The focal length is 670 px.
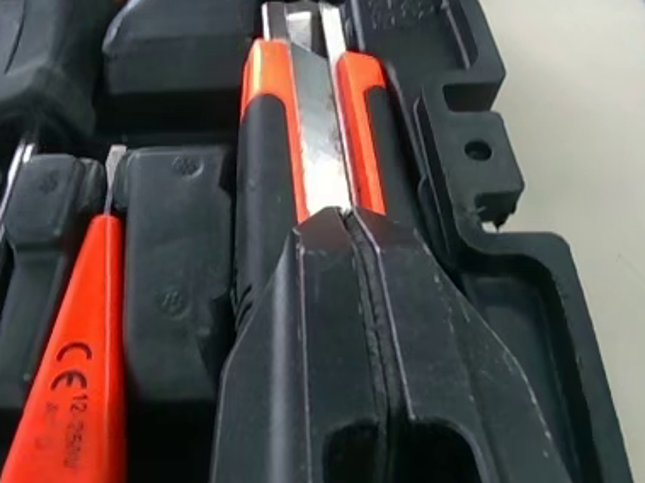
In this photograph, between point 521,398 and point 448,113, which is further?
point 448,113

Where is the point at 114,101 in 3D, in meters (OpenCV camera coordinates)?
(-0.046, -0.031, 0.145)

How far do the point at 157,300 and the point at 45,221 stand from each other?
27 mm

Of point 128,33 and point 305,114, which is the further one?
point 128,33

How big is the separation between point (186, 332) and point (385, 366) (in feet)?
0.166

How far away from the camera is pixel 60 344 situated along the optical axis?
0.346ft

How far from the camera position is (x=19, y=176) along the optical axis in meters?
0.123

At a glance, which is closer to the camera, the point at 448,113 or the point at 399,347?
the point at 399,347

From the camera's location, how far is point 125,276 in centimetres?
11.3

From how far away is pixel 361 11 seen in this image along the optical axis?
0.152 m

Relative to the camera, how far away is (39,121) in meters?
0.133

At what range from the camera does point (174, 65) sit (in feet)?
0.475

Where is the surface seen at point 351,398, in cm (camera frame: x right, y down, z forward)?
(0.2, 1.3, 5.9)

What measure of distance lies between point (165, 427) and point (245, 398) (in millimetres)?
52

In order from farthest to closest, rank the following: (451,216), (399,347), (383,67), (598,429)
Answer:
(383,67) → (451,216) → (598,429) → (399,347)

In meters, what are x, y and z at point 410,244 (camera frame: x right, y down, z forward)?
(0.011, 0.000, 0.085)

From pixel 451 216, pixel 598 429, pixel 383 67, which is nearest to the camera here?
pixel 598 429

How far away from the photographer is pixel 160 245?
0.114 meters

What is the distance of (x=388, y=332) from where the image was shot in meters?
0.065

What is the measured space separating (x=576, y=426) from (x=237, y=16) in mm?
109

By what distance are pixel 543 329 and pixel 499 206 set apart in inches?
0.91

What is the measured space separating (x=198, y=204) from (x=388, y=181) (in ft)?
0.112

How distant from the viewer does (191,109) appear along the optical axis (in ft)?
0.486
